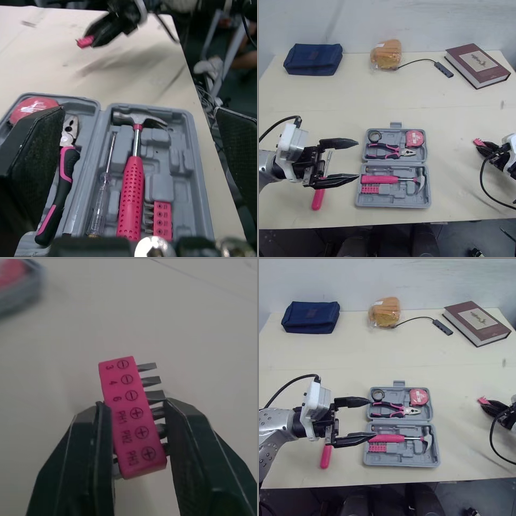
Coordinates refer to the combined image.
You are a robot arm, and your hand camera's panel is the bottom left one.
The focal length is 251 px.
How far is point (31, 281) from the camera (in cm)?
19.8
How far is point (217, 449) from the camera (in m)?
0.064
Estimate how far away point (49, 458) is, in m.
0.066
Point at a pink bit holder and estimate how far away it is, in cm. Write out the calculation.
Pixel: (129, 419)
Endpoints: (116, 359), (145, 474)
Size in the image = √((145 − 116)² + (474 − 359)²) = 119 px
True size ≈ 4.7 cm
Distance from the camera = focal length × true size ÷ size in the image = 251 × 4.7 ÷ 119 = 9.9 cm
